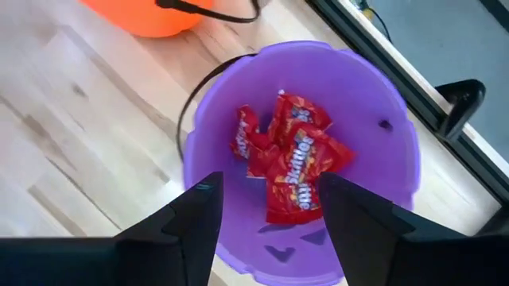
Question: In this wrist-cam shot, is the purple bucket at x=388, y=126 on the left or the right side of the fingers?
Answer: Right.

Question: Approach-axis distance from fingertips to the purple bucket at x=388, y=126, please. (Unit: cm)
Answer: 10.6 centimetres.

